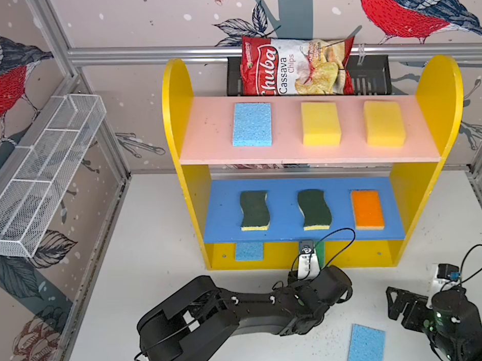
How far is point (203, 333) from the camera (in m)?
0.482
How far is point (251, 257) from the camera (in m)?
0.995
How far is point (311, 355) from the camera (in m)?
0.856
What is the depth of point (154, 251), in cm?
104.4
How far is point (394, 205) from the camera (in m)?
0.953
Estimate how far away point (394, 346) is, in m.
0.856
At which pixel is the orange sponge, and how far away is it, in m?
(368, 206), 0.933 m
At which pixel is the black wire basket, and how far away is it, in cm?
(366, 71), 94.4 cm
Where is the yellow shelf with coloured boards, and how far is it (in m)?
(257, 177), 1.254 m
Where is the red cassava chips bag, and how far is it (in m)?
(270, 67), 0.890 m
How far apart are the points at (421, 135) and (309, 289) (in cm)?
37.6
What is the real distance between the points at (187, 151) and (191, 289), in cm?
29.1
